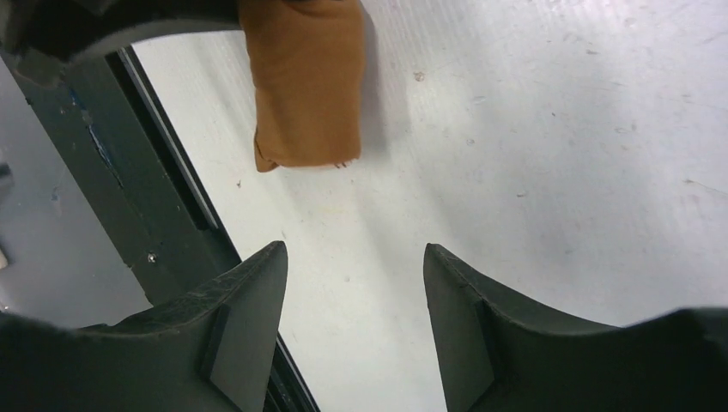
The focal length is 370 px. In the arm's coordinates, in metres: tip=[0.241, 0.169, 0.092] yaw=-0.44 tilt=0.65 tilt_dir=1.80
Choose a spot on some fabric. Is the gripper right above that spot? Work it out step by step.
Fabric: at (304, 34)
Going straight down, the gripper lands at: (415, 189)
Error right in the picture ≈ -0.037 m
Error up in the picture ≈ 0.081 m
Picture right, in the arm's axes = (cos(yaw), sin(yaw)) = (cos(-0.44), sin(-0.44)) = (0.905, -0.426)
Picture up, in the arm's axes = (-sin(yaw), cos(yaw)) = (0.426, 0.905)
Move = error right × picture right + error up × picture up = -0.037 × (0.905, -0.426) + 0.081 × (0.426, 0.905) = (0.001, 0.089) m
Goal = tip + move = (0.241, 0.169) + (0.001, 0.089) = (0.242, 0.258) m
Length of the move = √(0.001² + 0.089²) = 0.089 m
Lined up (within 0.02 m)? 0.089 ≥ 0.02, so no
